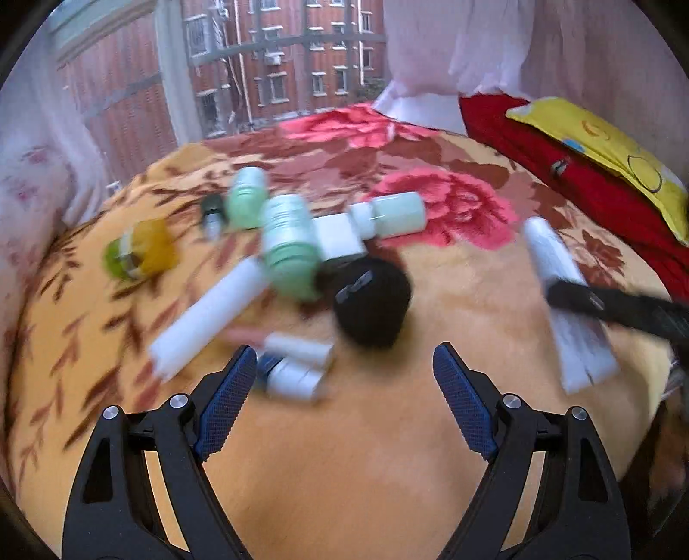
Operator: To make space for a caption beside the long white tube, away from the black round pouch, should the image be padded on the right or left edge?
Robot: Left
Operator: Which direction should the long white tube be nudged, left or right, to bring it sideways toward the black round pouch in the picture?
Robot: Right
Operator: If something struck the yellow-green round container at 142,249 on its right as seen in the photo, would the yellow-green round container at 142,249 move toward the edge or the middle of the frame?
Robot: The edge
